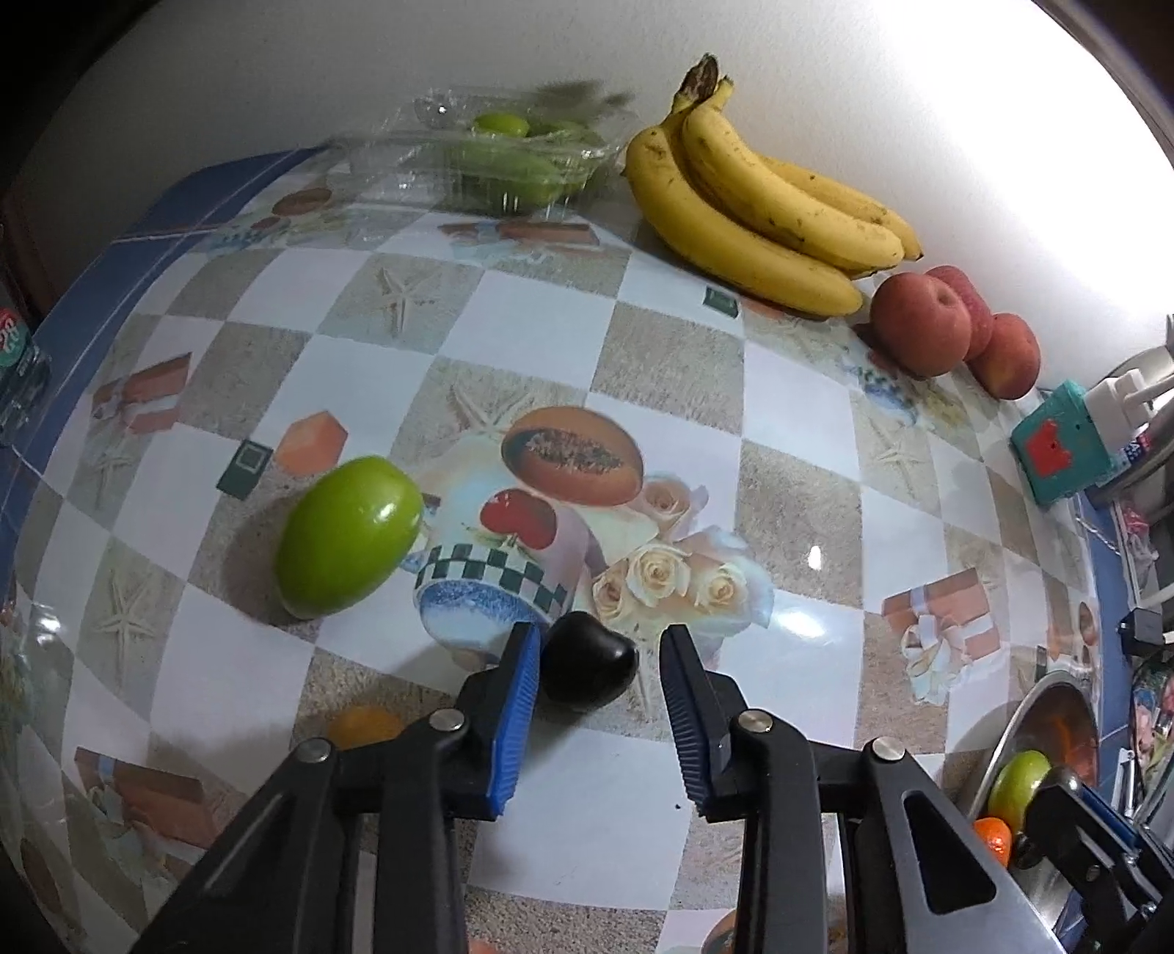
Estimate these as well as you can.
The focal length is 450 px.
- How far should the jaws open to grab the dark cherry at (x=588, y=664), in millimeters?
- That'd be about 27 mm.
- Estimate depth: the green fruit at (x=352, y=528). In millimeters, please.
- Somewhere near 111 mm.
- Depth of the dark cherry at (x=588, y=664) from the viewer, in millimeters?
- Maybe 120 mm.
